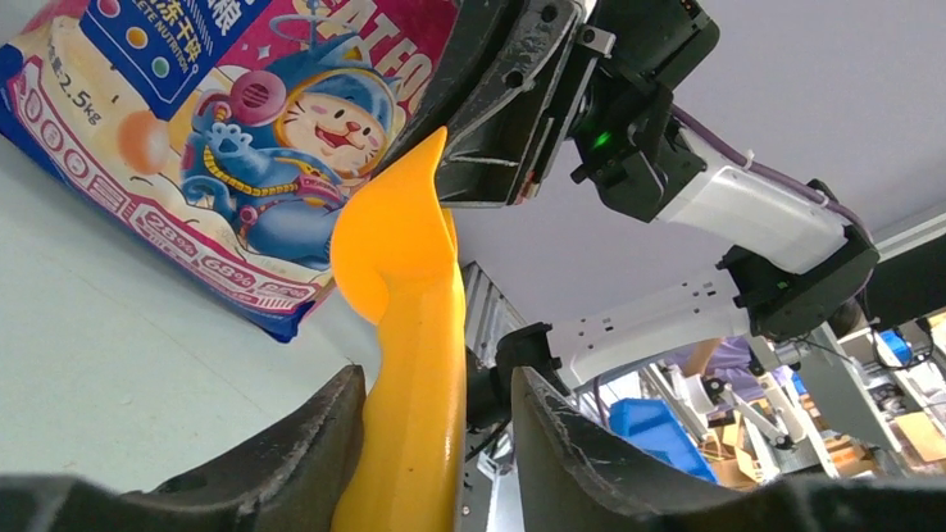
From fingertips to the scoop, what's the distance, in cm? Return JSON.

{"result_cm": 4.9}

